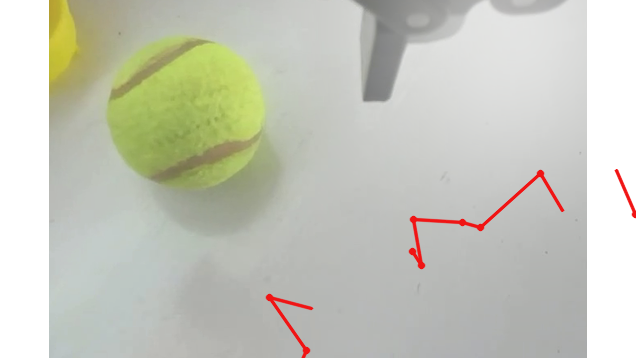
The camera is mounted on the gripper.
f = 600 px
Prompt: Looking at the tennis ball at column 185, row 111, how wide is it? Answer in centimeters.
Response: Around 6.2 cm

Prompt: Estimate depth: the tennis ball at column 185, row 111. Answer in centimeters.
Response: Around 22.8 cm

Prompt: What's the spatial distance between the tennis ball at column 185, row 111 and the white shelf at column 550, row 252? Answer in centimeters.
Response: Around 16.0 cm

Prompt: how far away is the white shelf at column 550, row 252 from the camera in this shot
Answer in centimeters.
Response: Around 25.0 cm

